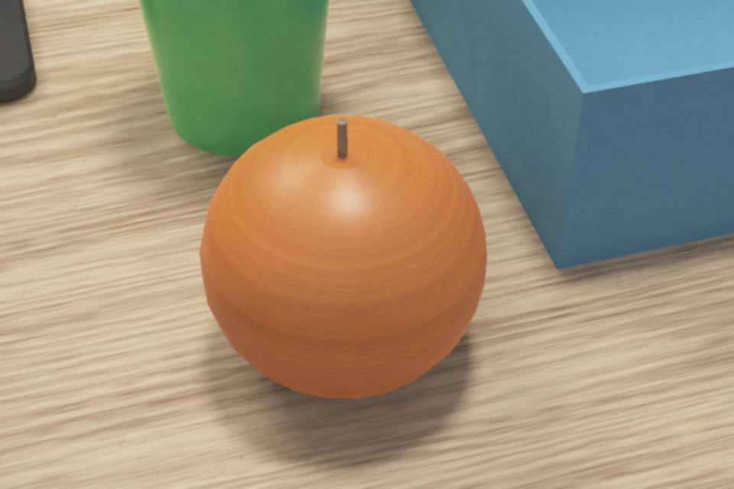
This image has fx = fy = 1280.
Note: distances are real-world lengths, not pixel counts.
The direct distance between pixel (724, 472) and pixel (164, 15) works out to 19.6 cm.
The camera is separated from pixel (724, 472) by 31.5 cm.
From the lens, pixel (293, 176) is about 29.6 cm away.
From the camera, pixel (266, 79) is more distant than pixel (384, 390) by 6.5 cm.
